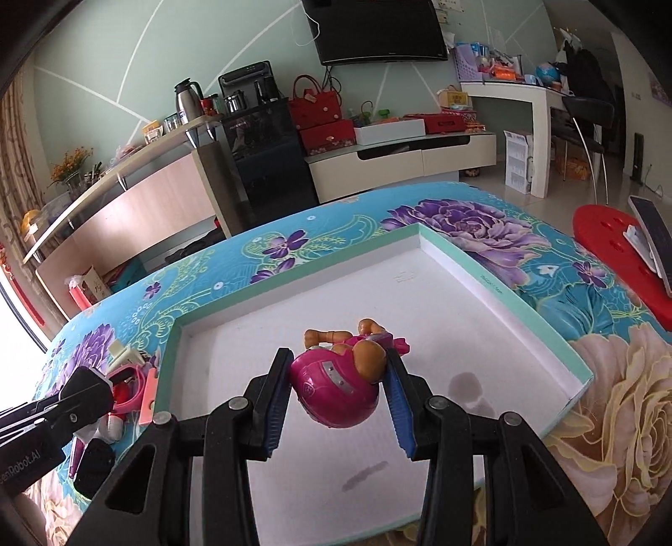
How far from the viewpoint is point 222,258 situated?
37.2 cm

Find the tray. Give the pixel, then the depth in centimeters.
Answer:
[496,290], 17.7 centimeters

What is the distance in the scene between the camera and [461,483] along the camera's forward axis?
1.70 inches

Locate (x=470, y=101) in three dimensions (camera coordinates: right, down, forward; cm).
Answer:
(100.0, -138.1, 132.3)

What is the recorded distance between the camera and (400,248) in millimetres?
274

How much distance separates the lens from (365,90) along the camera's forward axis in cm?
127.5

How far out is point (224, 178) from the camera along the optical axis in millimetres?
1105

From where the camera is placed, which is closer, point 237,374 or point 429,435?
point 429,435

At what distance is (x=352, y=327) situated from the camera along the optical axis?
0.707 feet

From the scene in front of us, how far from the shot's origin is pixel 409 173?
132.5cm

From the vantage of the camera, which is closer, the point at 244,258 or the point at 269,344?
the point at 269,344

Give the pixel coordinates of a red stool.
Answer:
(610,251)

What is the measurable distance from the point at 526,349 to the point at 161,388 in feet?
0.983

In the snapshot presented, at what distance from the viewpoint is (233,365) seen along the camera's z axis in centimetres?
21.3

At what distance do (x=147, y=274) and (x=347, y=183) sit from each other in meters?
1.530

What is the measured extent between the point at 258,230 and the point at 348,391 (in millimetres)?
367

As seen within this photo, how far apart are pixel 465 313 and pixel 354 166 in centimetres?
122.6

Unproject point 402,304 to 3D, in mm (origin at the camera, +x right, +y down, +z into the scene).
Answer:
(60, 14, 221)

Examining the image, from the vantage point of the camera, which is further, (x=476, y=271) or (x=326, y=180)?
(x=326, y=180)
